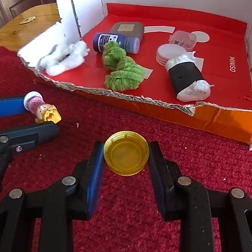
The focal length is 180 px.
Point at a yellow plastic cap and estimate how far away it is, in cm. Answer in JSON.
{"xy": [126, 155], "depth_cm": 11.5}
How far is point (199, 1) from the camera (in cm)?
22.6
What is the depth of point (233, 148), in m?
0.129
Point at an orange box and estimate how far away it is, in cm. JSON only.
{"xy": [219, 119], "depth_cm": 10.5}
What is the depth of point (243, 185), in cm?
10.8
